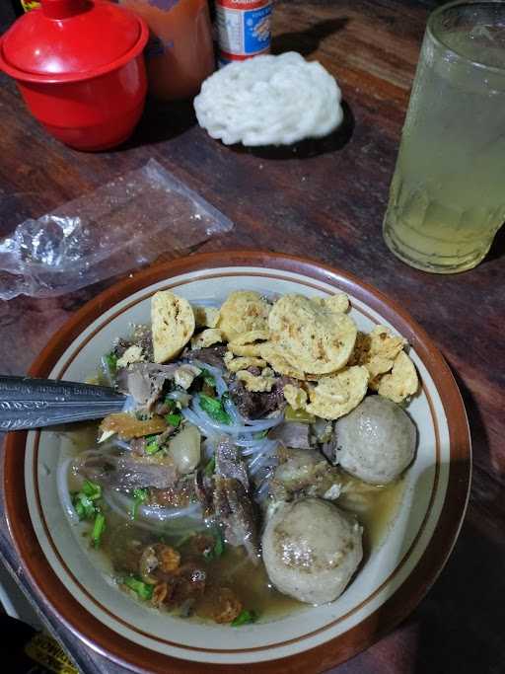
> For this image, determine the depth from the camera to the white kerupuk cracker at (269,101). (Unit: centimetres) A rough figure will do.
Roughly 46 centimetres from the viewpoint.
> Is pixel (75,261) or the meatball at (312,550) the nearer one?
The meatball at (312,550) is nearer the lens.
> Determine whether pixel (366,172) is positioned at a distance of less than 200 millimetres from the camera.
no
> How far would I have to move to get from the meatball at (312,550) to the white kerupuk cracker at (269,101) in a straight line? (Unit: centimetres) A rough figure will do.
Close to 28 centimetres.
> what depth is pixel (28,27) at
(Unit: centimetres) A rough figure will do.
Roughly 42 centimetres from the viewpoint.
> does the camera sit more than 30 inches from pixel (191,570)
no
